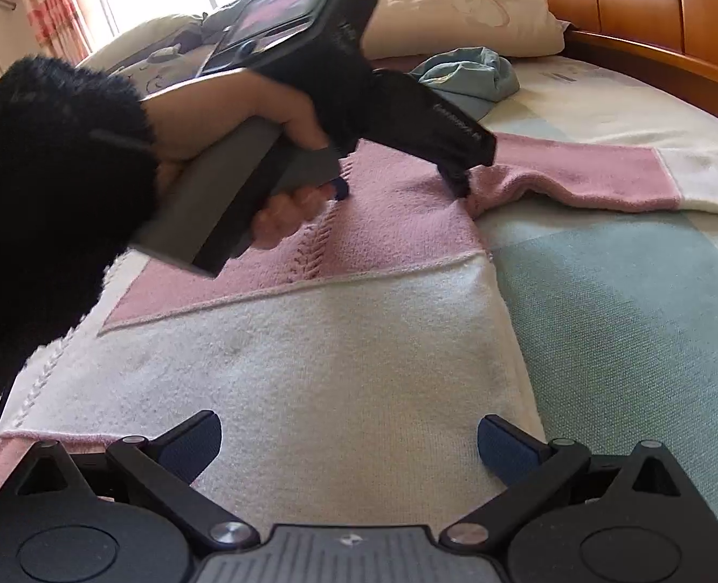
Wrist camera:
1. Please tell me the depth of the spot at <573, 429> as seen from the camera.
Approximately 0.131 meters.
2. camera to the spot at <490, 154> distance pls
Approximately 0.216 meters.
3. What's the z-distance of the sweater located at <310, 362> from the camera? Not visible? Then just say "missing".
Approximately 0.190 meters.
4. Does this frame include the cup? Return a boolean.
False
